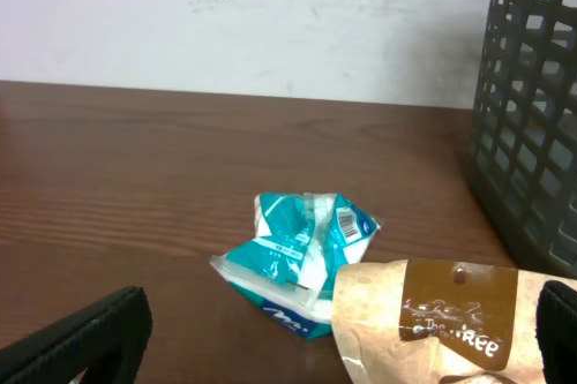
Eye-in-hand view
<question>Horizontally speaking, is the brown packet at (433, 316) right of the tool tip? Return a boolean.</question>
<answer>true</answer>
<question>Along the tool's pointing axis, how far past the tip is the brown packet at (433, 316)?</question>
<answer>The brown packet at (433, 316) is 97 millimeters ahead.</answer>
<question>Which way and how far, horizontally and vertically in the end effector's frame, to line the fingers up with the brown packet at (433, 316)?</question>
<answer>Move the gripper 66 millimeters to the right and 105 millimeters down.</answer>
